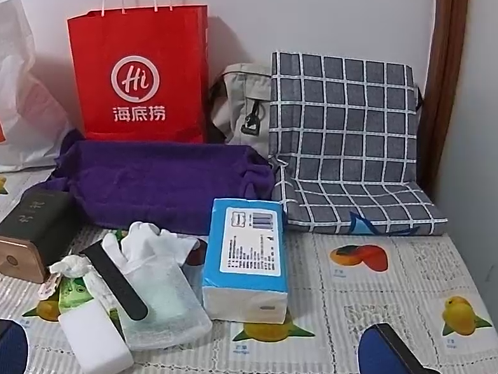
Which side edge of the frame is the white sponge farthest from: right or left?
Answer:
Right
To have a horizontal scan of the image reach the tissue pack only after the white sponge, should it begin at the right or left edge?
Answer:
Left
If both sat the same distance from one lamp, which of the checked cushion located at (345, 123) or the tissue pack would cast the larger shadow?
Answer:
The checked cushion
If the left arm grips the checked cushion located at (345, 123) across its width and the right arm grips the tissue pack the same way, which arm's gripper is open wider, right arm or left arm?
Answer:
Left arm
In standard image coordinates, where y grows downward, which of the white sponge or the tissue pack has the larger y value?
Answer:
The white sponge
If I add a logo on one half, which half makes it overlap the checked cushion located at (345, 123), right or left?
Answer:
Right
